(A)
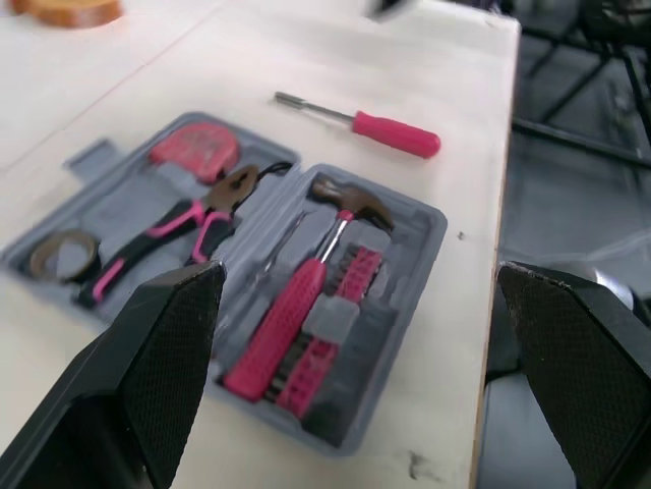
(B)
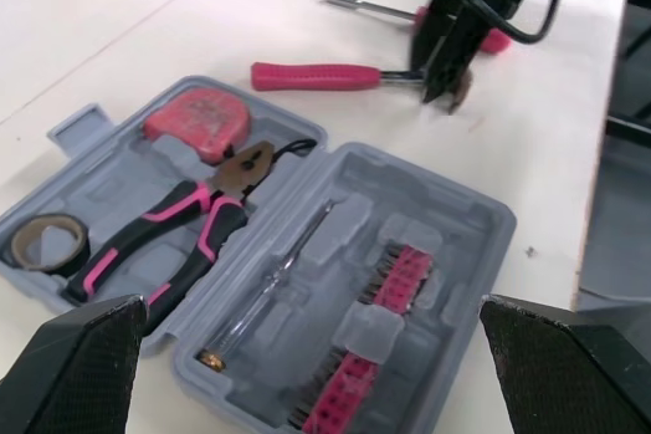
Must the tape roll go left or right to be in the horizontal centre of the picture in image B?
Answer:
Right.
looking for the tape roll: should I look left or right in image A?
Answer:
Left.
